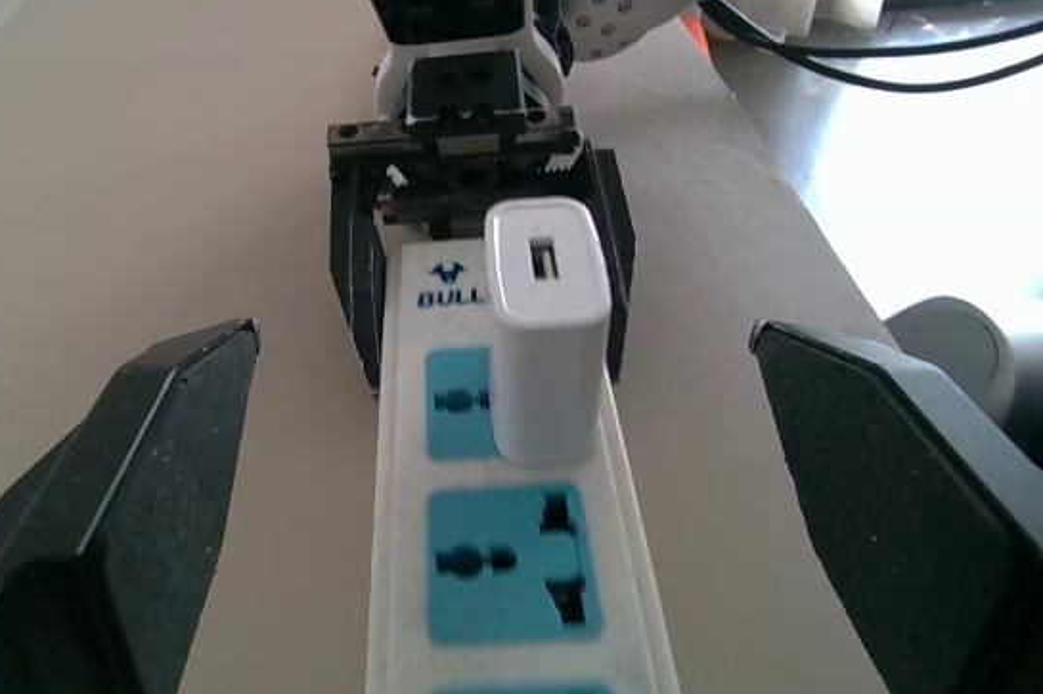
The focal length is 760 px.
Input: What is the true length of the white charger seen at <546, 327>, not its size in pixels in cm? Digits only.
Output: 5.4
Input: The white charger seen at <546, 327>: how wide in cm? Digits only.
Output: 2.0
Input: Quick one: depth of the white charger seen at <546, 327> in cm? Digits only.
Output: 13.3
